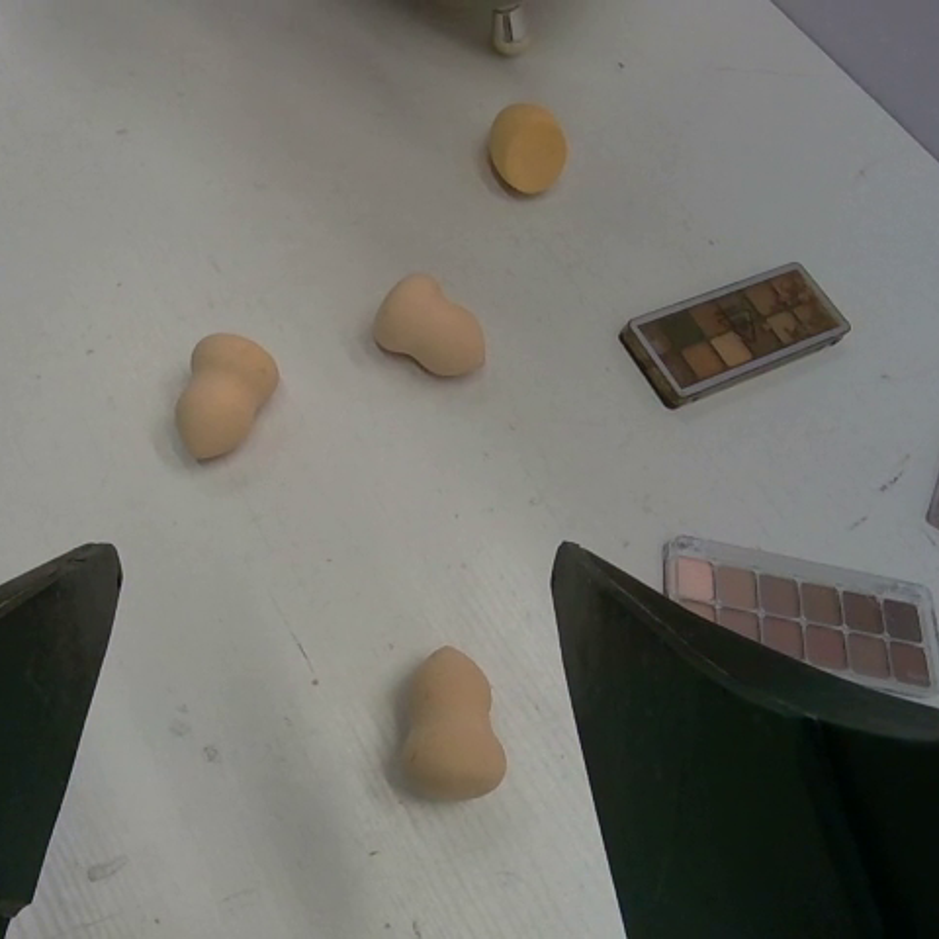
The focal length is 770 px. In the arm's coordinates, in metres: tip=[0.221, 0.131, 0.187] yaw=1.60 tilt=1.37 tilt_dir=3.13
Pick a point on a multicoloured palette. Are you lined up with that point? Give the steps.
Multicoloured palette: at (732, 333)
Going straight down, the gripper lands at: (274, 724)
Offset right in the picture ≈ 0.235 m
Offset up in the picture ≈ 0.209 m
Picture right, in the arm's axes = (cos(yaw), sin(yaw)) = (cos(1.60), sin(1.60)) = (-0.029, 1.000)
Picture up, in the arm's axes = (-sin(yaw), cos(yaw)) = (-1.000, -0.029)
Move = offset right * picture right + offset up * picture up = 0.235 * (-0.029, 1.000) + 0.209 * (-1.000, -0.029) = (-0.216, 0.229) m
Goal = tip + move = (0.221, 0.131) + (-0.216, 0.229) = (0.005, 0.360) m
Distance to move = sqrt((-0.216)^2 + 0.229^2) = 0.315 m
Lined up (within 0.02 m)? 0.315 >= 0.02, so no
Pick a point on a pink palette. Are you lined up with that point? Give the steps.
Pink palette: at (863, 626)
Going straight down, the gripper lands at: (274, 724)
Offset right in the picture ≈ 0.270 m
Offset up in the picture ≈ 0.049 m
Picture right, in the arm's axes = (cos(yaw), sin(yaw)) = (cos(1.60), sin(1.60)) = (-0.029, 1.000)
Picture up, in the arm's axes = (-sin(yaw), cos(yaw)) = (-1.000, -0.029)
Move = offset right * picture right + offset up * picture up = 0.270 * (-0.029, 1.000) + 0.049 * (-1.000, -0.029) = (-0.057, 0.269) m
Goal = tip + move = (0.221, 0.131) + (-0.057, 0.269) = (0.164, 0.400) m
Distance to move = sqrt((-0.057)^2 + 0.269^2) = 0.275 m
Lined up (within 0.02 m)? 0.275 >= 0.02, so no
